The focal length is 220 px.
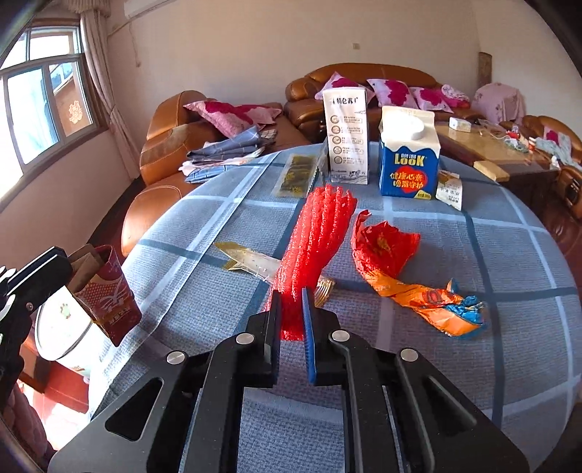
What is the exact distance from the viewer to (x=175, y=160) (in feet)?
3.450

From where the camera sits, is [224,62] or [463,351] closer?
[463,351]

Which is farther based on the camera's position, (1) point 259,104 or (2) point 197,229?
(1) point 259,104

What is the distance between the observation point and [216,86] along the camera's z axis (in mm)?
1968

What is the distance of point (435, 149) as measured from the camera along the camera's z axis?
0.202 metres

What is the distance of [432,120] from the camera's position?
20.1cm

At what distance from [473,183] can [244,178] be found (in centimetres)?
36.0

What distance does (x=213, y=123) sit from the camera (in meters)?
1.255

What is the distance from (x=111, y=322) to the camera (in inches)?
4.75

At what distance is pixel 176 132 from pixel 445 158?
1275 mm

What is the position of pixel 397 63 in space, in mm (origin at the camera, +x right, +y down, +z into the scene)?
(1378, -2203, 1927)

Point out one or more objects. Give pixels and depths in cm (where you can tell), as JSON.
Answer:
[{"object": "checked tablecloth", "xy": [509, 254]}, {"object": "white carton", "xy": [346, 134], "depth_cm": 25.3}, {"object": "gold-print packet", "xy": [294, 175], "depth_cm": 31.9}, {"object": "clear gold-edged wrapper", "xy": [250, 262]}, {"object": "red foam net sleeve", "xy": [319, 232]}, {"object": "blue milk carton", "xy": [408, 156], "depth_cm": 22.1}]

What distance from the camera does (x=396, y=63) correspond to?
1.927m

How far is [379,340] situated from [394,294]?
0.035 metres

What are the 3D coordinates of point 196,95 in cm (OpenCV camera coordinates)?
(-73.4, -115.9, 143.4)

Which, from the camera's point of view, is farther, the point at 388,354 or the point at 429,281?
the point at 429,281

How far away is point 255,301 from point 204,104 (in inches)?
58.72

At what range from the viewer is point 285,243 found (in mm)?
227
